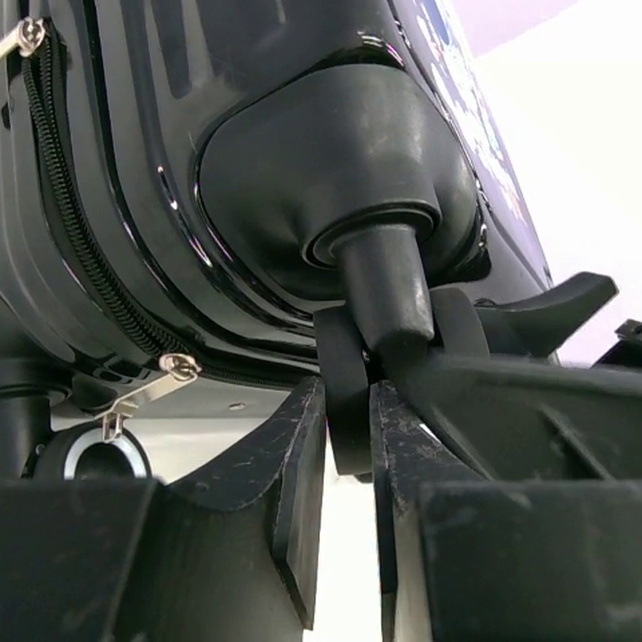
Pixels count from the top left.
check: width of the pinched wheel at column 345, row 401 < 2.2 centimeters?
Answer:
Yep
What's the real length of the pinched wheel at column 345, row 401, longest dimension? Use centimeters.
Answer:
Approximately 4.3 centimeters
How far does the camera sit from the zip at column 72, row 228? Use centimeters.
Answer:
Approximately 13.7 centimeters
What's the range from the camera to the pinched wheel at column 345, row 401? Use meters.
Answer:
Approximately 0.128 meters
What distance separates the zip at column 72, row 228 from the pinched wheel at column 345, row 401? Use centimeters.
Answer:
Approximately 8.6 centimeters
